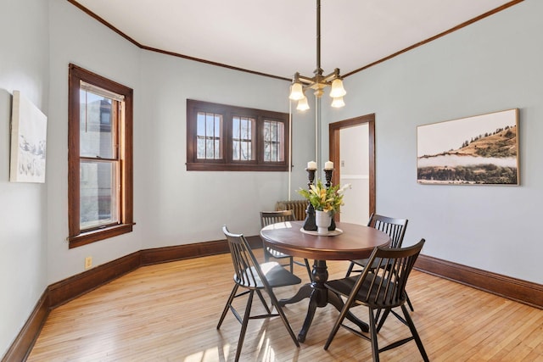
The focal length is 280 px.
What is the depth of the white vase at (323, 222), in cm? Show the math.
Edges: (323, 210), (323, 234)
Real size ≈ 19.7 cm
Apparent size = 234 − 210 = 24 px
Distance = focal length × real size / apparent size = 280 × 19.7 / 24 = 229.8 cm
